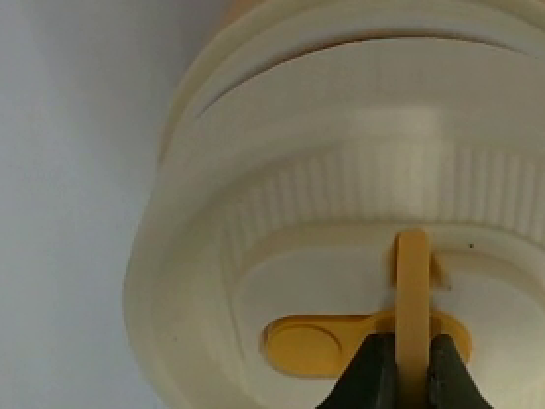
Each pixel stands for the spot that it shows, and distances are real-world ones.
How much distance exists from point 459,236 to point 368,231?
0.053 ft

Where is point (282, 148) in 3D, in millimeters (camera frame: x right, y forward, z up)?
(2, 124, 9)

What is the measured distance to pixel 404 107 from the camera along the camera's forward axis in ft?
0.383

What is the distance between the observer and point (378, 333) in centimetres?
14.2

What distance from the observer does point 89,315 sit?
0.284 metres

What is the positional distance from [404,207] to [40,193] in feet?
0.496

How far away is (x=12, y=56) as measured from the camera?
22.2 cm

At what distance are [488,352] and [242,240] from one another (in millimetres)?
54

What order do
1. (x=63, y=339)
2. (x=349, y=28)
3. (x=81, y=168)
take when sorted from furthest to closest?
(x=63, y=339) → (x=81, y=168) → (x=349, y=28)

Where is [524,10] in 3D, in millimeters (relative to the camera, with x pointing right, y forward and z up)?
(51, 151, 39)

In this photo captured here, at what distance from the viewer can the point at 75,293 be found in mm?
278

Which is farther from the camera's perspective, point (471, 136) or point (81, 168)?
point (81, 168)

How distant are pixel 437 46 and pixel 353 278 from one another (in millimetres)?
44

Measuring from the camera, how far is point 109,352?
297 millimetres

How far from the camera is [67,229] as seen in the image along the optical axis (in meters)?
0.259

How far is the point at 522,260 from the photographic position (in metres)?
0.135

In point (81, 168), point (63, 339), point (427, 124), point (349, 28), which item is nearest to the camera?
point (427, 124)

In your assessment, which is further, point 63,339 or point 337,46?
point 63,339

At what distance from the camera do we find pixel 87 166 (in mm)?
242

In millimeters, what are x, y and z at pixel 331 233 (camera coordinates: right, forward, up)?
(11, 136, -5)

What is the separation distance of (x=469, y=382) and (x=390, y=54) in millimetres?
54

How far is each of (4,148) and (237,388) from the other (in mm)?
116

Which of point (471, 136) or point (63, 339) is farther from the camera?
point (63, 339)
